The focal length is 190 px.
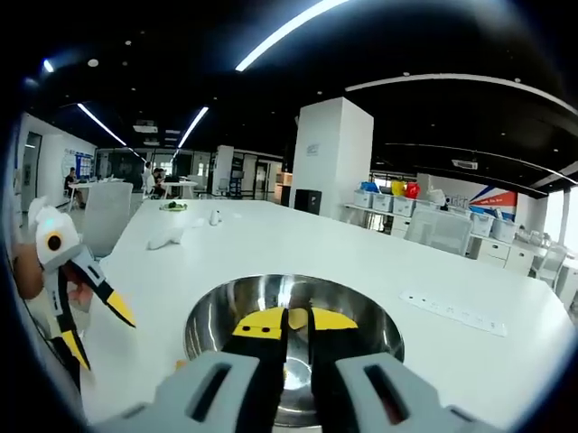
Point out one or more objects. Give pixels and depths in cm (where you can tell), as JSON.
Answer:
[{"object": "small yellow candy", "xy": [296, 316]}, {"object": "white power strip", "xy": [449, 311]}, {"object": "bowl", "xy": [209, 308], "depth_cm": 16.6}]

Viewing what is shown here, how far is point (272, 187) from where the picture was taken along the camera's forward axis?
576.2 cm

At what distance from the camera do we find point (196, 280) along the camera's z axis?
34.3 centimetres

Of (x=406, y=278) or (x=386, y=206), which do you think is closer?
(x=406, y=278)

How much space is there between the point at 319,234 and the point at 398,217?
1667mm

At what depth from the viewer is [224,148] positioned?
5523mm

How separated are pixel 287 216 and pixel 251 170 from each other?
5.035 m

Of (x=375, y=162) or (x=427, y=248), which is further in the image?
(x=375, y=162)

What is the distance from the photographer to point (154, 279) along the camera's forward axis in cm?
30.2

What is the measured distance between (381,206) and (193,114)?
470.1 centimetres

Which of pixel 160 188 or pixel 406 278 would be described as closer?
pixel 406 278

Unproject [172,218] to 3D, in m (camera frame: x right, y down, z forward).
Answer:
(-0.612, 0.008, 0.796)

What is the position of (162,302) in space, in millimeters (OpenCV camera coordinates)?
(-234, 148, 244)

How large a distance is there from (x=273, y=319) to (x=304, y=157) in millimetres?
3293

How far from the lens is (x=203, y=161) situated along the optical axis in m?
5.754

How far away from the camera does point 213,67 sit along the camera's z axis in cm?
209.3

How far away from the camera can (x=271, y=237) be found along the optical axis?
2.391 ft

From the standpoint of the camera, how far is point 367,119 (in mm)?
3020
